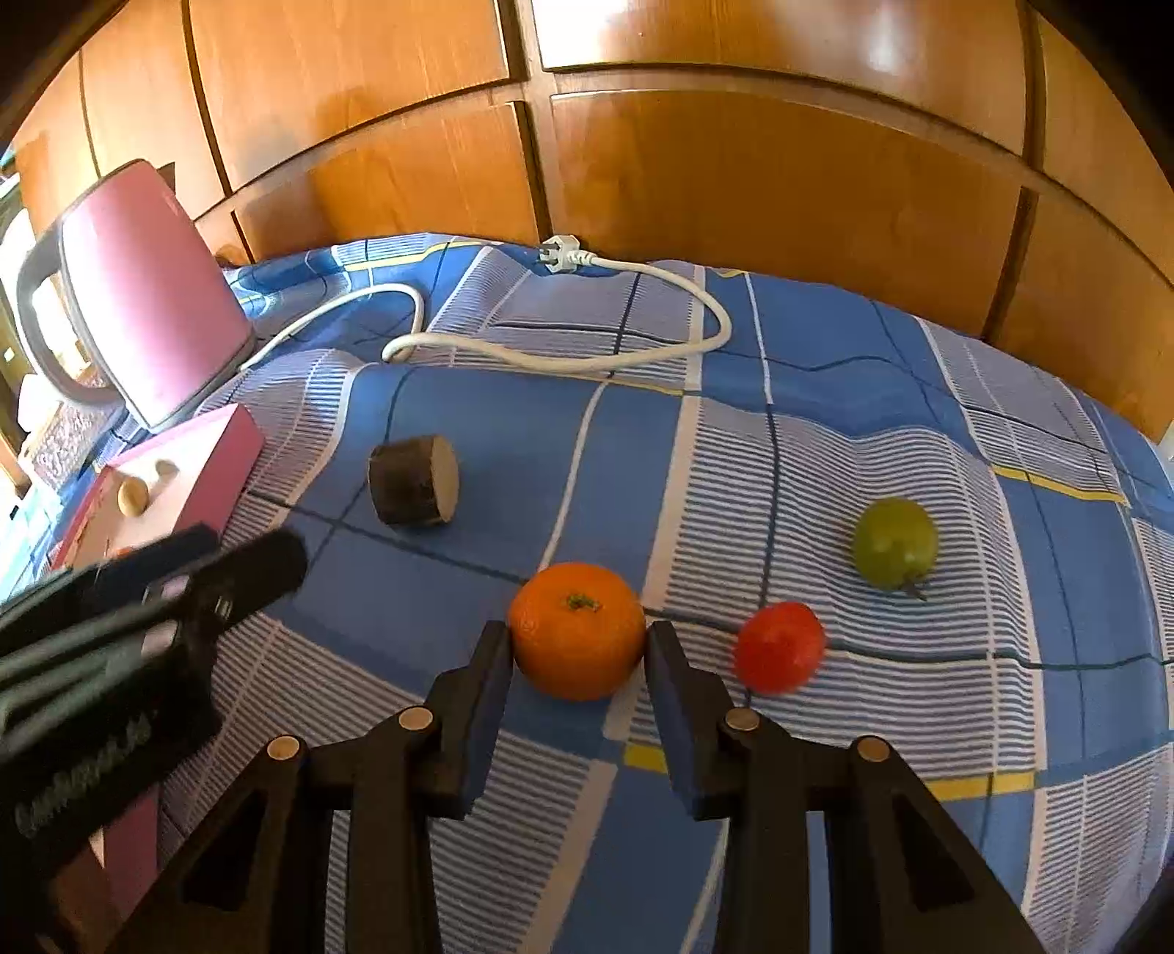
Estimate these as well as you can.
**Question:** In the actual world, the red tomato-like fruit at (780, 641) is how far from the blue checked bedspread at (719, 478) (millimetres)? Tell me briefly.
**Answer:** roughly 71 mm

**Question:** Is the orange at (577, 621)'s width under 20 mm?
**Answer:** no

